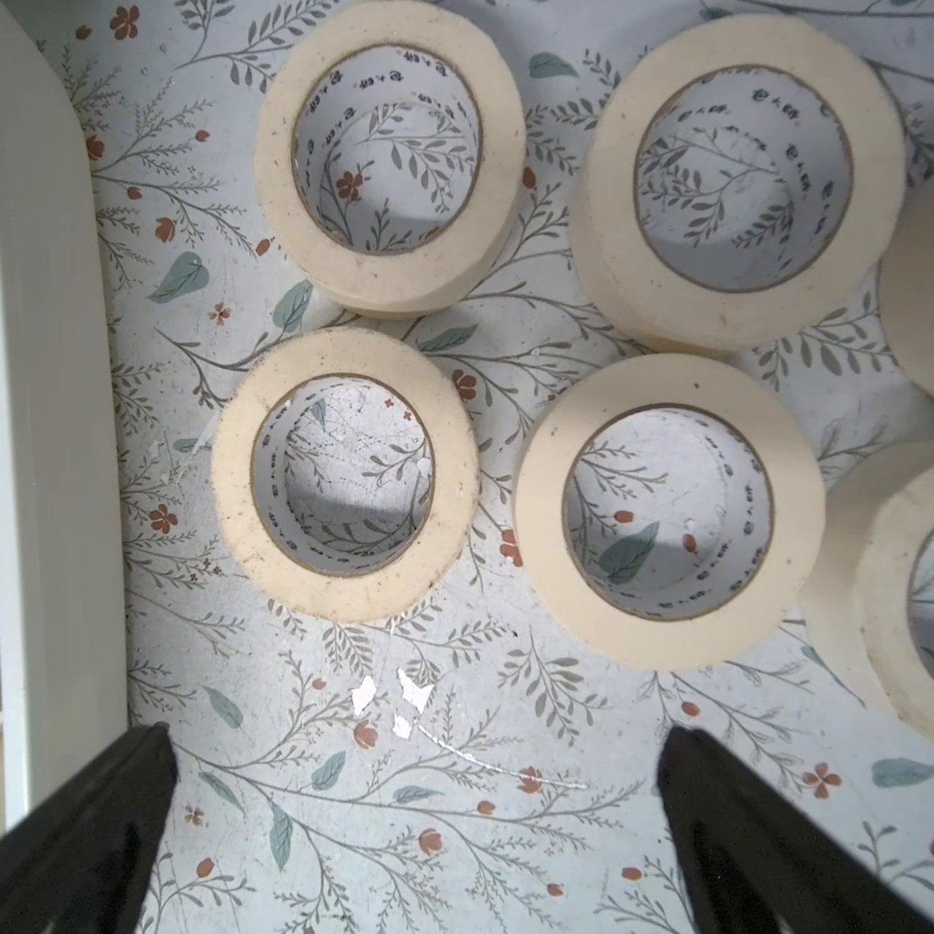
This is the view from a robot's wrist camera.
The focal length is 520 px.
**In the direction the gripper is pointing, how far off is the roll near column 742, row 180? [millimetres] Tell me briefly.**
Still 203 millimeters.

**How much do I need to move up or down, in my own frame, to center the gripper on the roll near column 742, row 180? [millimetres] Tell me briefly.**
87 millimeters up relative to the gripper axis.

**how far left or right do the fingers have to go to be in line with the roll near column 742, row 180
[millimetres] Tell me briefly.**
From here, 143 millimeters right.

